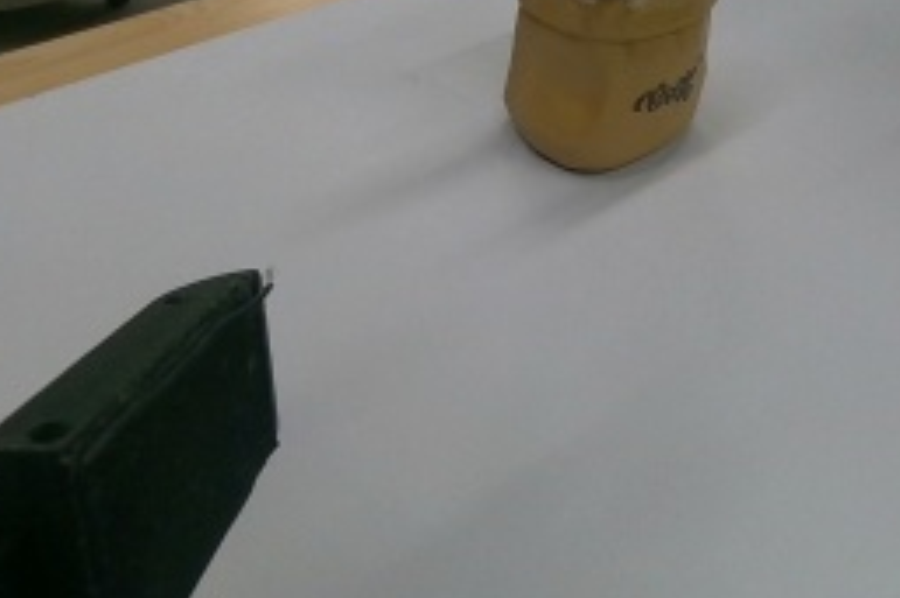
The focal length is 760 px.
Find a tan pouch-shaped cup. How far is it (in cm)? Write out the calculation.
Pixel: (607, 75)
Endpoints: (517, 30), (704, 55)
Span in pixels = √((704 − 517)² + (55 − 30)²) = 189 px
Physical span ≈ 7.4 cm
Distance from the camera = focal length × physical span ÷ span in pixels = 760 × 7.4 ÷ 189 = 29.8 cm
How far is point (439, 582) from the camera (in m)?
0.195
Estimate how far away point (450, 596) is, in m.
0.193
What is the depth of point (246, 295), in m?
0.083
